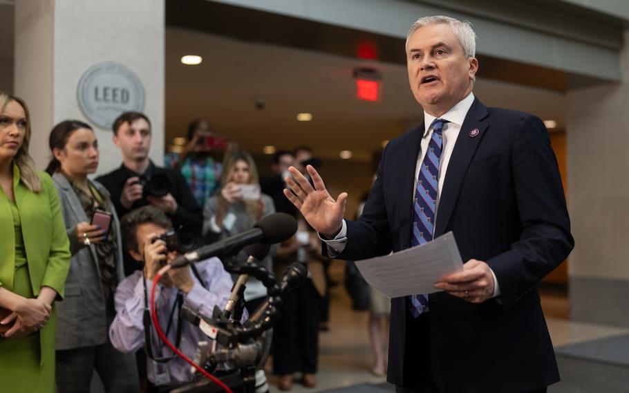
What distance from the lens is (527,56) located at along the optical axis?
6.10 m

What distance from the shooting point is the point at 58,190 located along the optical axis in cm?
286

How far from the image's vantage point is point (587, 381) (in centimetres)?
408

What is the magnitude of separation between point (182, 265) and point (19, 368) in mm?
1602

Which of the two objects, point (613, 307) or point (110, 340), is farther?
point (613, 307)

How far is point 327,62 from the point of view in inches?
263

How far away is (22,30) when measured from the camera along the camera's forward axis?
402cm

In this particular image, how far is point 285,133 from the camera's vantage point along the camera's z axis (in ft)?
39.9

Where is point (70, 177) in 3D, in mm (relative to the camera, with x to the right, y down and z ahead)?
(-1125, -88, 2918)

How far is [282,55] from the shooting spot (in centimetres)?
638

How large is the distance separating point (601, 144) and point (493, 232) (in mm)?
6447

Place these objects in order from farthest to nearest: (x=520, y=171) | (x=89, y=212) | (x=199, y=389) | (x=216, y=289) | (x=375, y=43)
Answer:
(x=375, y=43)
(x=89, y=212)
(x=216, y=289)
(x=520, y=171)
(x=199, y=389)

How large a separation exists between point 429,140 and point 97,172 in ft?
8.17

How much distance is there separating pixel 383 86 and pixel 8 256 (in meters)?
6.06

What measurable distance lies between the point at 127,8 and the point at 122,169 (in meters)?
1.06

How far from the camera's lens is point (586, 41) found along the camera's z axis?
21.7 ft

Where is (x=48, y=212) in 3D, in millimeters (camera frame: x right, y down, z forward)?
(-1061, 65, 2531)

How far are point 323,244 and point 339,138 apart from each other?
11.4 m

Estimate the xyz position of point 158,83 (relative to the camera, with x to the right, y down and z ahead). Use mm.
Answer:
(-946, -686, 3848)

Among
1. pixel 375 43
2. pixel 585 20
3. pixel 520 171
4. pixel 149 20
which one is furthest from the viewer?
pixel 585 20

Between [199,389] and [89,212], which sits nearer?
[199,389]

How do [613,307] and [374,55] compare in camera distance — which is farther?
[613,307]

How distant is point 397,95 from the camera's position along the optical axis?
839cm
